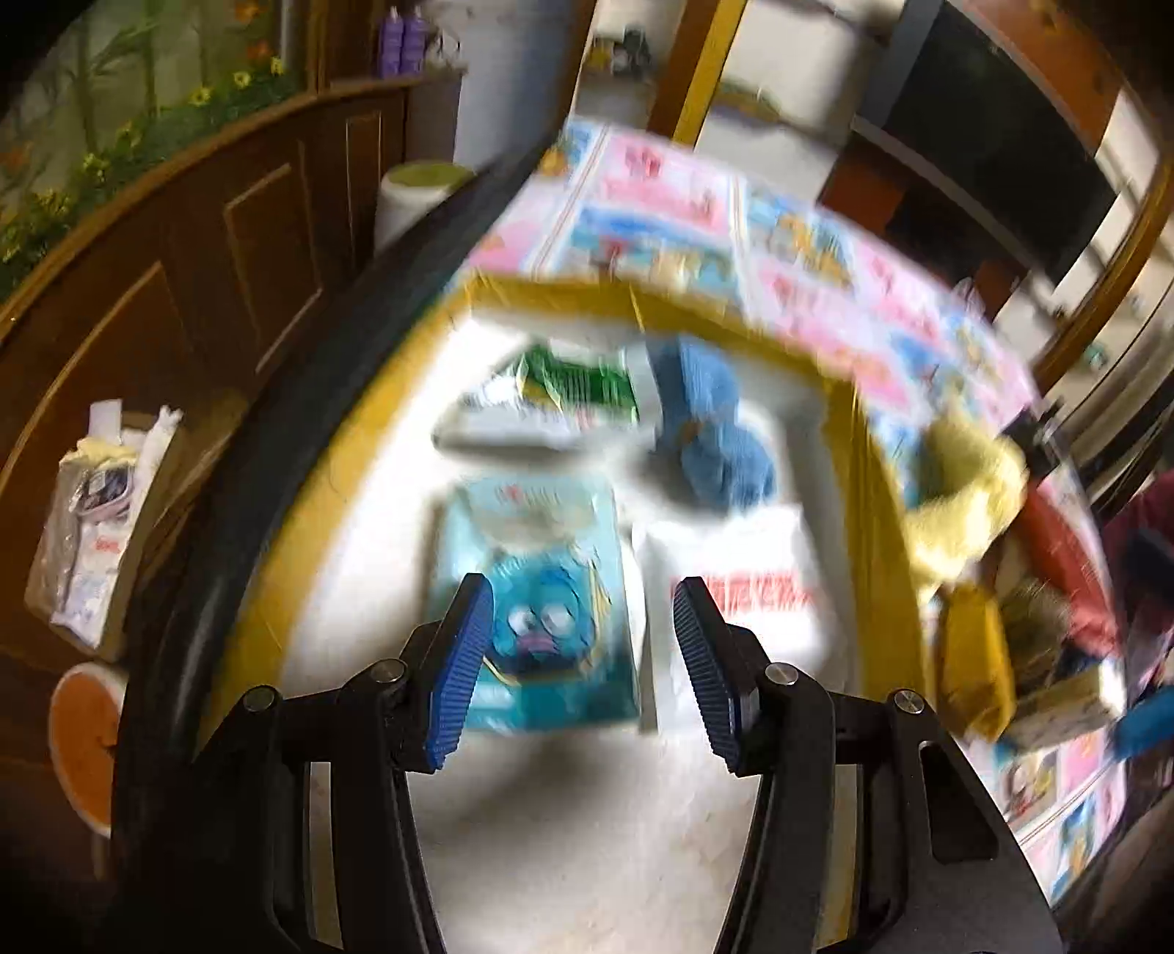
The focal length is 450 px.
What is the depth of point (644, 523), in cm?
16.4
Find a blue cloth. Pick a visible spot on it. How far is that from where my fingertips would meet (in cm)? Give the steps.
Where the fingertips would meet: pixel (581, 598), depth ≈ 13.1 cm
Blue cloth: pixel (727, 468), depth ≈ 14.9 cm
Forward = object depth − fingertip depth = 14.9 − 13.1 = 1.8 cm
Right of the fingertips ≈ 5.0 cm
Down from the fingertips ≈ -3.9 cm
Total distance = √(forward² + right² + down²) = √(1.8² + 5.0² + (-3.9)²) = 6.6 cm
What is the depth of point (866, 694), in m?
0.13
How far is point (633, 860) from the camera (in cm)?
9.9
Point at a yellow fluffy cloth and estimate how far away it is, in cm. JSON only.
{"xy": [952, 528], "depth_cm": 16.7}
